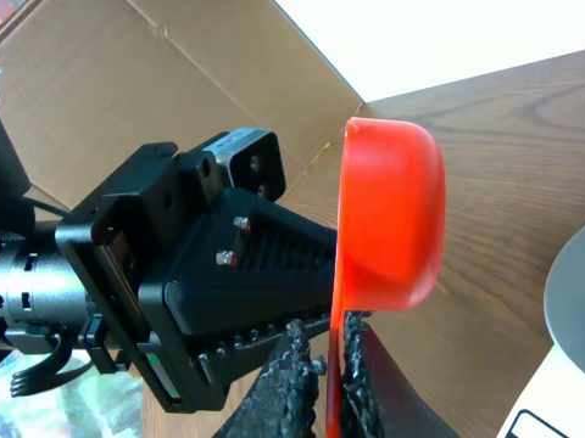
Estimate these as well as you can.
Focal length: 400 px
<question>Point to the cardboard box.</question>
<answer>[111, 73]</answer>
